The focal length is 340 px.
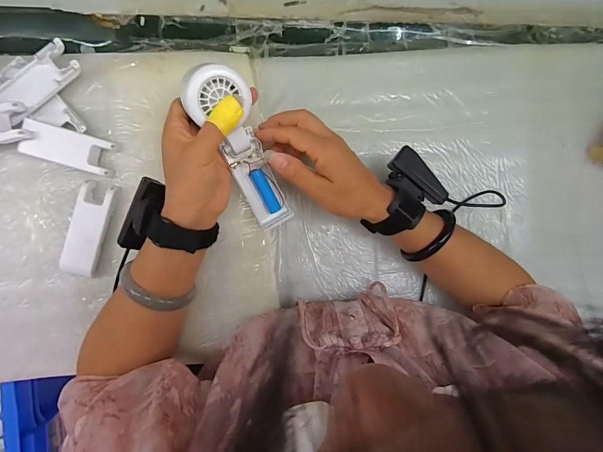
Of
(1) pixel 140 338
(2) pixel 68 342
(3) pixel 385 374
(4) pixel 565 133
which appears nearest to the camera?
(3) pixel 385 374

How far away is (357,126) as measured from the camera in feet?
1.38

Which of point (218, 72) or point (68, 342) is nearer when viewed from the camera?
point (218, 72)

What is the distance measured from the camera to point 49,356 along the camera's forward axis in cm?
38.0

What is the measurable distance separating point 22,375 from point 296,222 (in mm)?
347

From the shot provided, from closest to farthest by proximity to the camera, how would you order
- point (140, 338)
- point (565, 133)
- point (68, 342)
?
point (140, 338) → point (68, 342) → point (565, 133)

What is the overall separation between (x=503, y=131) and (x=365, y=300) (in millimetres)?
279

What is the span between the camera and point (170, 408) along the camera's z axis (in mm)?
250

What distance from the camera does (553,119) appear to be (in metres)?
0.43

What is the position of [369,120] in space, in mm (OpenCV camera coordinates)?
(83, -128, 420)

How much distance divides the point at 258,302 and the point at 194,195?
156mm

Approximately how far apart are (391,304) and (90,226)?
0.33m

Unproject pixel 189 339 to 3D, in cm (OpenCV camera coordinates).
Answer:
(-12.8, 13.0, 39.2)

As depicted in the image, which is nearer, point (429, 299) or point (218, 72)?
point (218, 72)

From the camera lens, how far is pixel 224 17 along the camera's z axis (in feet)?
1.34

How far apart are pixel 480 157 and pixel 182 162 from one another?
0.35 m

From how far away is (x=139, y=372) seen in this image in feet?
1.05

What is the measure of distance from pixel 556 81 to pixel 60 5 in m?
0.60

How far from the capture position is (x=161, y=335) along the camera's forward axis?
13.79 inches

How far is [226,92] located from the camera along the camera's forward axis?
300 mm

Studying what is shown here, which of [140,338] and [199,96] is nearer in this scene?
[199,96]

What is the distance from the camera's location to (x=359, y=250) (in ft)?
1.37

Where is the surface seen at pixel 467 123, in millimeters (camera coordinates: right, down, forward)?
(207, -129, 430)
